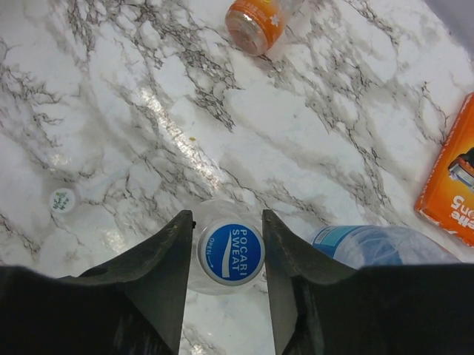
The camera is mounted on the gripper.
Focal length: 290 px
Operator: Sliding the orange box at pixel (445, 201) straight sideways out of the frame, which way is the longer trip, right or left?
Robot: left
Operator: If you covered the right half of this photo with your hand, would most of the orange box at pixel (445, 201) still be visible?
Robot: no
